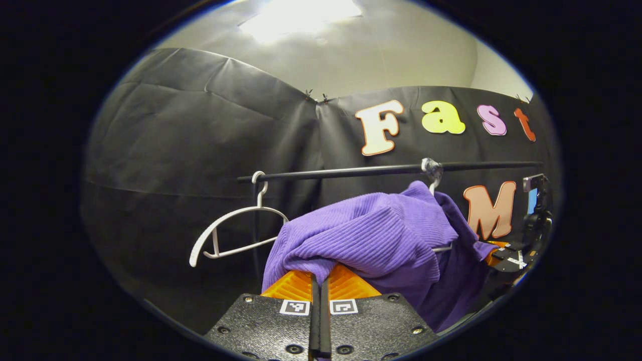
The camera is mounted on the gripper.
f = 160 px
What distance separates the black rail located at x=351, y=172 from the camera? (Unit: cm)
28.2
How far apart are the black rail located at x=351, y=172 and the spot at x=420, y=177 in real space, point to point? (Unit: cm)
47.4
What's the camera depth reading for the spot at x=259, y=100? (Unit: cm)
59.9
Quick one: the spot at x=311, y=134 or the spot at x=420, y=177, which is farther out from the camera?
spot at x=311, y=134
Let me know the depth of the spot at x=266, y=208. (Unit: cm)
35.8
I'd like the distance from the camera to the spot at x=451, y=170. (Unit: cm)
22.6
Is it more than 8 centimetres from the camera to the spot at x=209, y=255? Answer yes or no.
Yes
